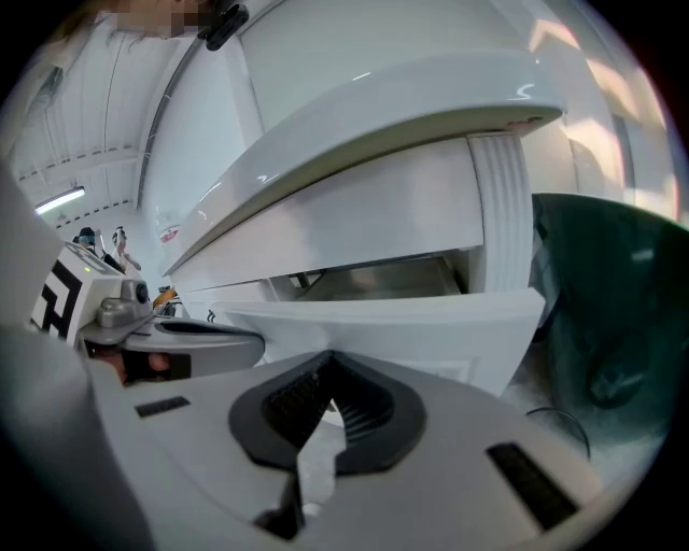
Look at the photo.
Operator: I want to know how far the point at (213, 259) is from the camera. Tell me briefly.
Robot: From the viewpoint of this photo, the point at (213, 259) is 25.8 cm away.
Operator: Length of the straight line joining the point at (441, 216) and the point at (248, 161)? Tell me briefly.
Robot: A string stretched from the point at (441, 216) to the point at (248, 161) would measure 17.3 cm.
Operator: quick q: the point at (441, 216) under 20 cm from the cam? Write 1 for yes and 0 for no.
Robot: 1
